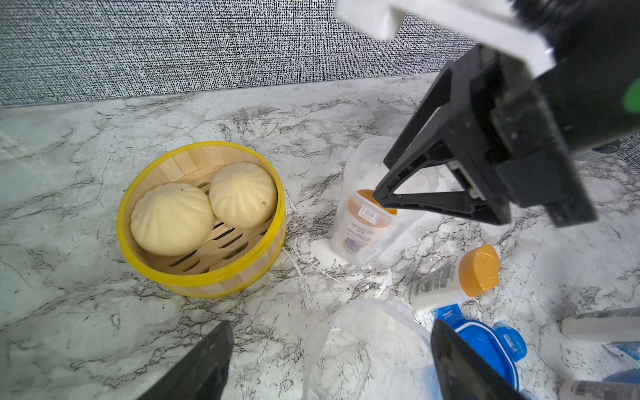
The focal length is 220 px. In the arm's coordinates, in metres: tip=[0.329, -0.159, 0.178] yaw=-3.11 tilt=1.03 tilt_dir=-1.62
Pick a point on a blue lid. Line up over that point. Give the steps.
Blue lid: at (498, 345)
Where the gripper would land: (305, 343)
Offset right in the image ≈ 0.217 m
Offset up in the image ≈ -0.001 m
Image right, in the arm's axes = (cos(yaw), sin(yaw)) = (cos(-3.11), sin(-3.11)) = (-1.000, -0.032)
Image up, in the arm's axes = (-sin(yaw), cos(yaw)) = (0.032, -1.000)
Move = offset right · image right + offset up · image up = 0.217 · (-1.000, -0.032) + (-0.001) · (0.032, -1.000) = (-0.217, -0.006) m
Target = tip + move = (0.329, -0.159) + (-0.217, -0.006) = (0.112, -0.165) m
Distance to move = √((-0.217)² + (-0.006)²) = 0.217 m
Lined up to begin with (within 0.02 m)? 0.217 ≥ 0.02, so no
